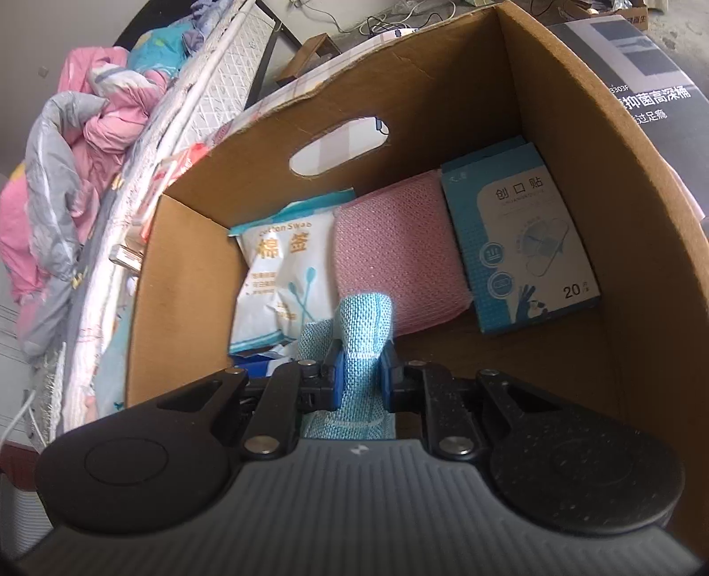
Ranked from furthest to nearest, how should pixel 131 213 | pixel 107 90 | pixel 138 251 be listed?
pixel 107 90, pixel 131 213, pixel 138 251

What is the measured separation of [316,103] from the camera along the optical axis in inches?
7.50

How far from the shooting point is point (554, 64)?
0.341 ft

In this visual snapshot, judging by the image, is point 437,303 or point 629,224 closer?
point 629,224

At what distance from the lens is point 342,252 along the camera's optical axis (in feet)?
0.749

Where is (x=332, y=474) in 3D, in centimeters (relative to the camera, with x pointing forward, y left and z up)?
(5.0, 0.5, -3.5)

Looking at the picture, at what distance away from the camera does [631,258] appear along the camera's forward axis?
99mm

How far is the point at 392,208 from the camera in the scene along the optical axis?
22.2 cm

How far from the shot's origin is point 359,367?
0.126 m

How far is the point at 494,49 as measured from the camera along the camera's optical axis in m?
0.152

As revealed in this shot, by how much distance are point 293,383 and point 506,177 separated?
0.179 meters

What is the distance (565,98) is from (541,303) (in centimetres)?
10.5

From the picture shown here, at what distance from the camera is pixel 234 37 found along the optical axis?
0.971m

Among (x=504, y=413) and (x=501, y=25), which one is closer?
(x=504, y=413)

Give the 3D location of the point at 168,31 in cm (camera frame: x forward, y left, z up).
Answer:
(98.8, 84.5, 107.2)

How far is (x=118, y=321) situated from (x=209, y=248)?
37.3cm

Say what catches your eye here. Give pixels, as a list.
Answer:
- bed (79, 177)

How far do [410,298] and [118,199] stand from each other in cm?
85.2
